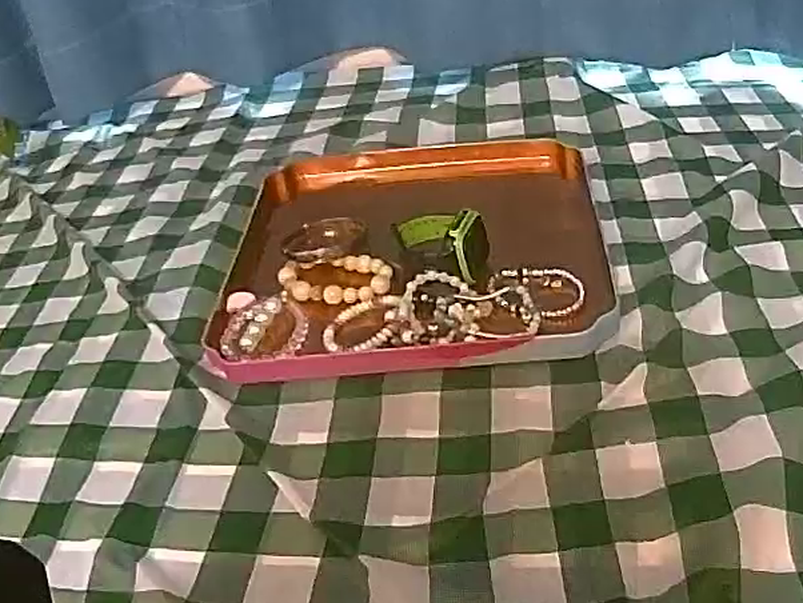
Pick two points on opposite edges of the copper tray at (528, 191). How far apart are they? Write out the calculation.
Actual size ≈ 25.6 cm
Edges: (228, 274), (603, 243)
Size in the image = √((603 - 228)² + (274 - 243)²) = 376 px
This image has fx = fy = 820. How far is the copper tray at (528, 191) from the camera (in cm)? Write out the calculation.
Distance from the camera = focal length · actual size / size in the image = 820 · 25.6 / 376 = 55.8 cm
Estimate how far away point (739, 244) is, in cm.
49.5
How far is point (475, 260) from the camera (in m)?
0.502
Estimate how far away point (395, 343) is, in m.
0.475
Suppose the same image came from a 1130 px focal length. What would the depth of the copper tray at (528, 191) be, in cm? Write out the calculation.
Distance from the camera = focal length · actual size / size in the image = 1130 · 25.6 / 376 = 76.9 cm
